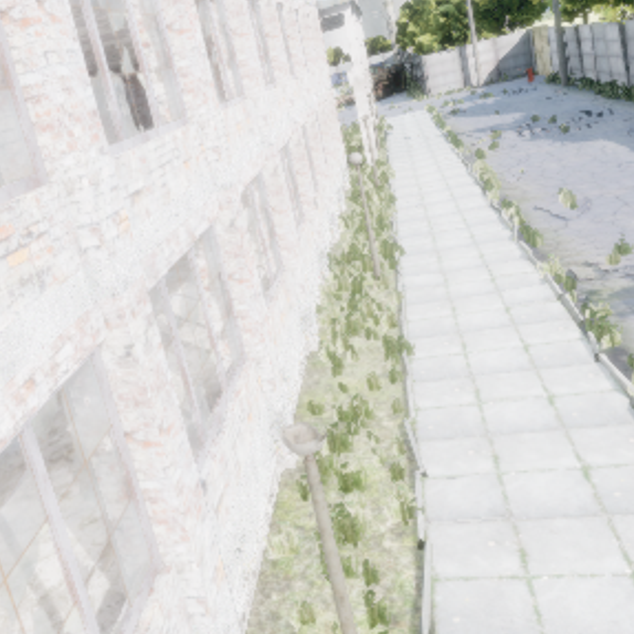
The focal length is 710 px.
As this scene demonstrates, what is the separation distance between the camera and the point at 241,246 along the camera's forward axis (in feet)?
32.5

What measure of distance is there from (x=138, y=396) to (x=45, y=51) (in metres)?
2.82

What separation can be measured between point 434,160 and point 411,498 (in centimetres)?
2715

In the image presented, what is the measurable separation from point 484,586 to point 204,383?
5236 mm

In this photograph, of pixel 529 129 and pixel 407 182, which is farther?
pixel 529 129

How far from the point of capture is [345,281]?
61.1 feet

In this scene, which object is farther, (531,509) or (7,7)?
(531,509)

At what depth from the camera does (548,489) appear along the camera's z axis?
9817 mm

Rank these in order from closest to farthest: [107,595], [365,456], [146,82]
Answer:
[107,595], [146,82], [365,456]

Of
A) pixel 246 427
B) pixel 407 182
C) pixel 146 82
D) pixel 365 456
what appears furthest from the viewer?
pixel 407 182

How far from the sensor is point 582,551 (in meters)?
8.71

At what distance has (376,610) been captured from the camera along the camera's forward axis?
7937 millimetres

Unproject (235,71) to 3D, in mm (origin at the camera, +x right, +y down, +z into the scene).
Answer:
(-1611, -4754, 13355)

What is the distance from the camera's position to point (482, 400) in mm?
12155

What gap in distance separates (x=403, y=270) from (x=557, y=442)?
364 inches

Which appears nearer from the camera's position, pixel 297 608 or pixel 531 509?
pixel 297 608

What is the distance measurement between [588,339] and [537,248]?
5.80 meters

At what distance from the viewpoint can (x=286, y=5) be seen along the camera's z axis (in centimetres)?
2117

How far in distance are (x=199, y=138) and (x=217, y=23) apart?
4937mm

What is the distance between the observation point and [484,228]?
856 inches

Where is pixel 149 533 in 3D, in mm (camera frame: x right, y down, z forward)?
(-1492, 1885, 6136)

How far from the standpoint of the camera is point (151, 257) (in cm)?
682

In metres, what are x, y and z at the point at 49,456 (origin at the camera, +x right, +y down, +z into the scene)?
(-4.01, 2.08, 10.13)
